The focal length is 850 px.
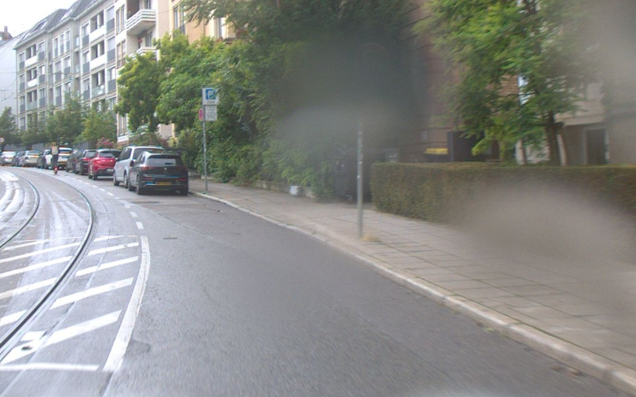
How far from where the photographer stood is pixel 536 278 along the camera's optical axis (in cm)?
997

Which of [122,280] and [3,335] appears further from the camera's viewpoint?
[122,280]

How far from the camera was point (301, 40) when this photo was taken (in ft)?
80.1

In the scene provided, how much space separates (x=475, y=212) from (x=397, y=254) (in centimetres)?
195

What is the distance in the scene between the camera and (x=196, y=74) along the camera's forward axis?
38.4m

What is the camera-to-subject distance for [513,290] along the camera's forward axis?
29.8 feet

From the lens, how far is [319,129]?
2400cm

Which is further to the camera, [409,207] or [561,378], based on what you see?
[409,207]

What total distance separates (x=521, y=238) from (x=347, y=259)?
263cm

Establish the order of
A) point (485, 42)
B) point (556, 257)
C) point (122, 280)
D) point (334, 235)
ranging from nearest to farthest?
1. point (122, 280)
2. point (556, 257)
3. point (485, 42)
4. point (334, 235)

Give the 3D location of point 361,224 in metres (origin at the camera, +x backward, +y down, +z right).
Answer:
(-17.54, 0.50, 0.89)

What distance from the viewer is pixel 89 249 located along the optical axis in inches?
560

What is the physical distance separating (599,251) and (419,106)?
14.9 metres

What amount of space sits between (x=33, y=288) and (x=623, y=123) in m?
9.66

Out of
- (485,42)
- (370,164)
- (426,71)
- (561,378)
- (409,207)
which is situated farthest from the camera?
(426,71)

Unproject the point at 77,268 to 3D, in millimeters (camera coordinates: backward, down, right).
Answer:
(-12126, 958, -3475)

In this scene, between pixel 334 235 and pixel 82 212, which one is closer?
pixel 334 235

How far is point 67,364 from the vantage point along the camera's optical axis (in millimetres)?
6553

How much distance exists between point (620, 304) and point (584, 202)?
3154 mm

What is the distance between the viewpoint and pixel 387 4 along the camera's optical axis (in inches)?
912

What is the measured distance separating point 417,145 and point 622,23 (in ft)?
42.0

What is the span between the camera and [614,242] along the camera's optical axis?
10.6m

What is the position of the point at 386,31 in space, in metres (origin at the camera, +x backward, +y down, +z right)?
(-23.39, -4.41, 1.88)
